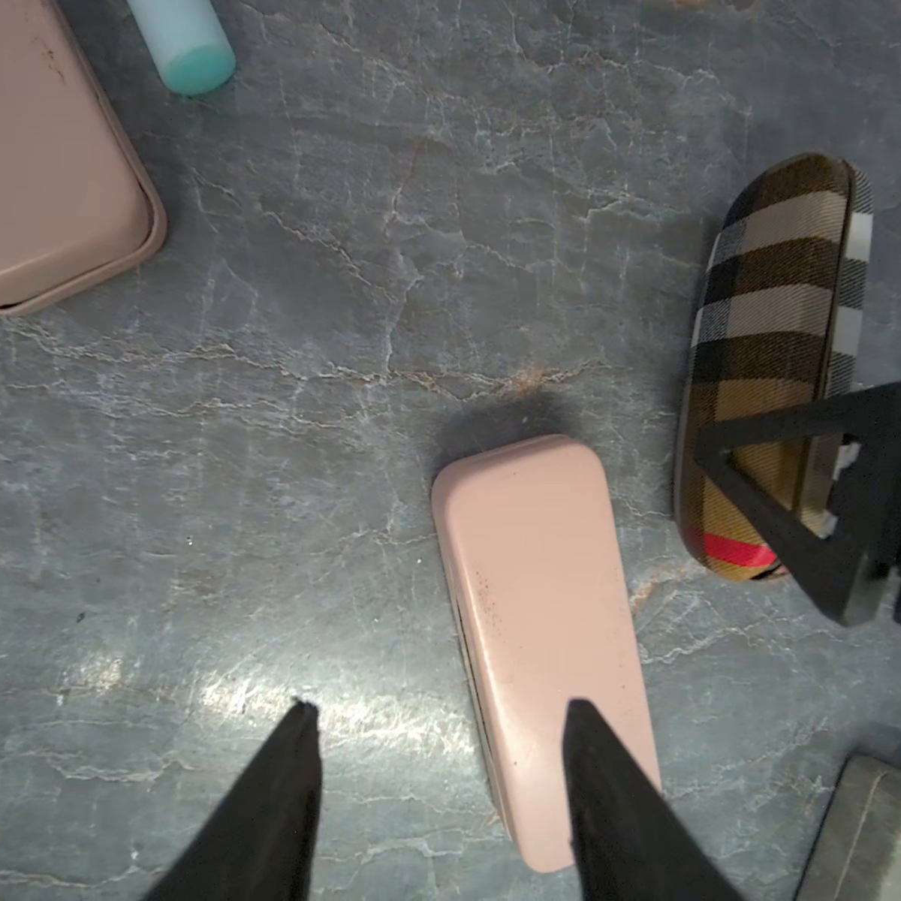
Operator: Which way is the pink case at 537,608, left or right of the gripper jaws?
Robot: Right
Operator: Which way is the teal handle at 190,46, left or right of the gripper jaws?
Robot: Left
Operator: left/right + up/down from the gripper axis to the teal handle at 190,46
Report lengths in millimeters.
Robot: 76 millimeters left and 121 millimeters up
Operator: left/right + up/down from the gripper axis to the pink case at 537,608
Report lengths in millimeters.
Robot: 42 millimeters right and 54 millimeters down
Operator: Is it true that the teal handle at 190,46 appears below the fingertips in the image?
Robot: No
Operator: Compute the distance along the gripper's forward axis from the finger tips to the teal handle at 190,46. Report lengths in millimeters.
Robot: 135 millimeters
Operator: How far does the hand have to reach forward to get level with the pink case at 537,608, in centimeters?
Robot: 8.6 centimeters
